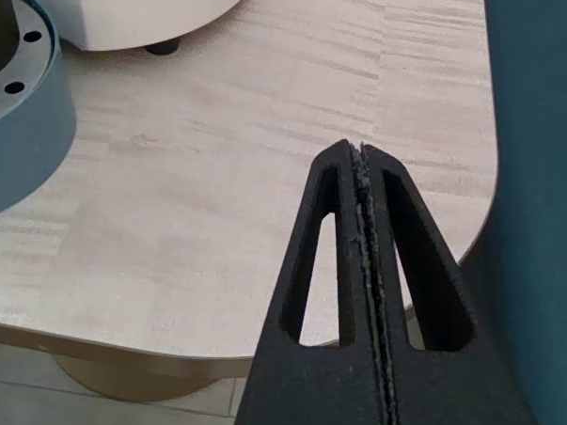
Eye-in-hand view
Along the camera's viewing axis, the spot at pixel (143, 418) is 97.6 centimetres out.
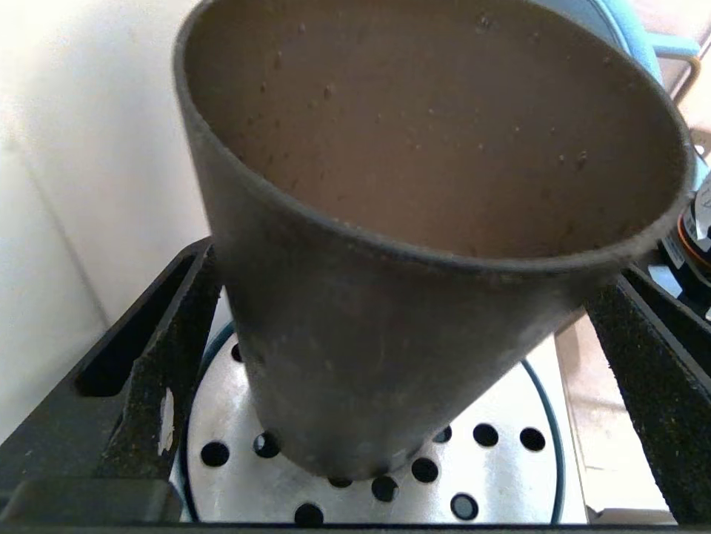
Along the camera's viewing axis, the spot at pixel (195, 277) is 10.6 centimetres out.
